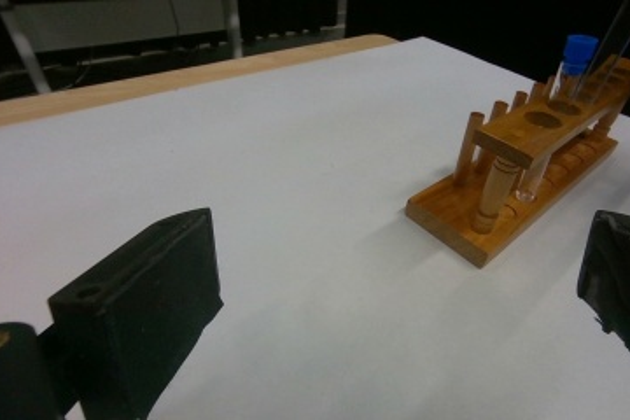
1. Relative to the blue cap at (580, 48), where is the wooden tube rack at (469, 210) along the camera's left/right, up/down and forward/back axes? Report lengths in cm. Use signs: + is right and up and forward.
-5.1, -9.4, 4.7
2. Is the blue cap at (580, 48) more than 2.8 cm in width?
No.
